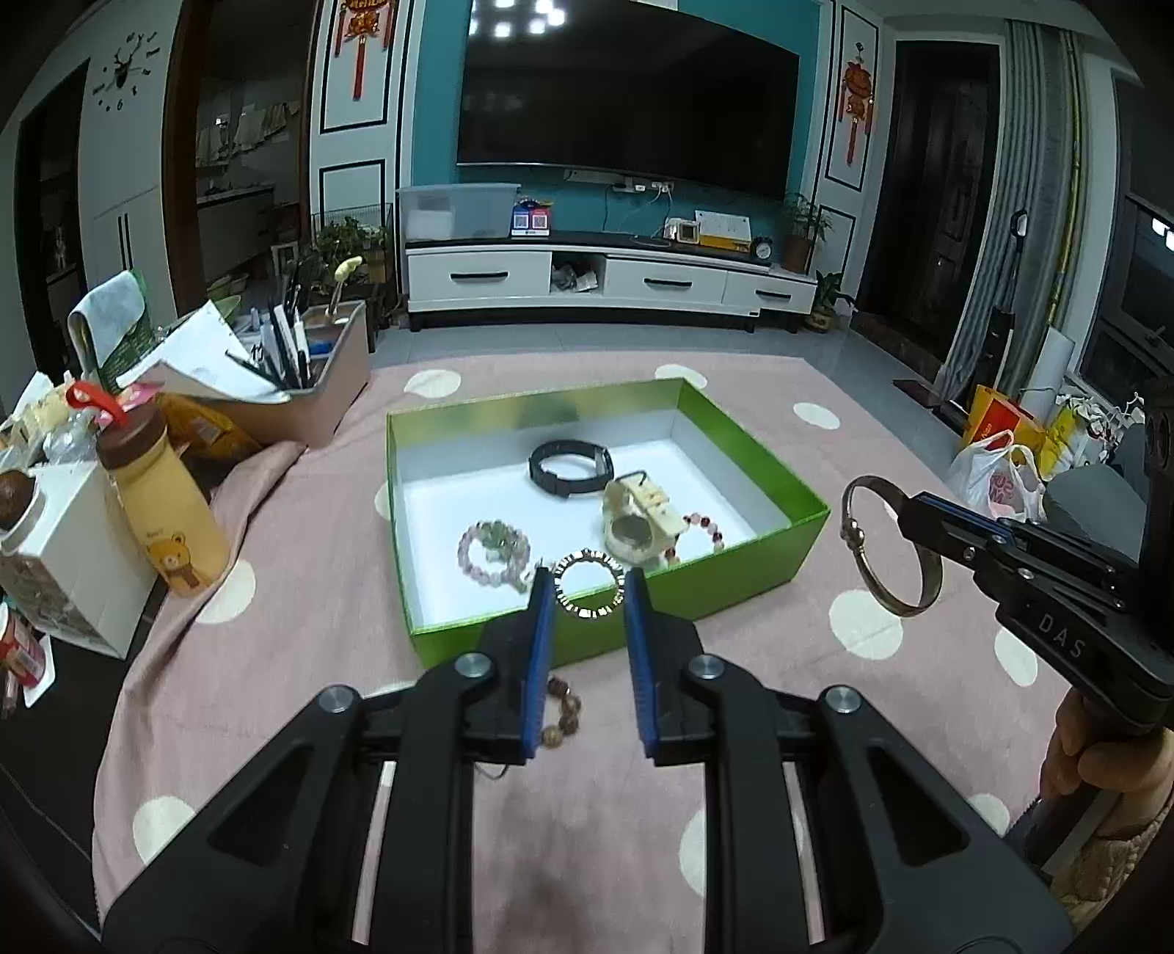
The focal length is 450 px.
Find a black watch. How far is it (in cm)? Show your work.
Pixel: (556, 485)
Edges: (529, 468), (613, 468)
Size in the image = 613 - 529 = 84 px
Actual size ≈ 7.1 cm
Depth = focal length · actual size / size in the image = 450 · 7.1 / 84 = 38.0 cm
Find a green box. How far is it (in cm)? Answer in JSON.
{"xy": [695, 588], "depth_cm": 25.4}
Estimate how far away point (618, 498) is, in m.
0.339
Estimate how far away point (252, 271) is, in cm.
253.0
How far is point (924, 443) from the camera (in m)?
1.463
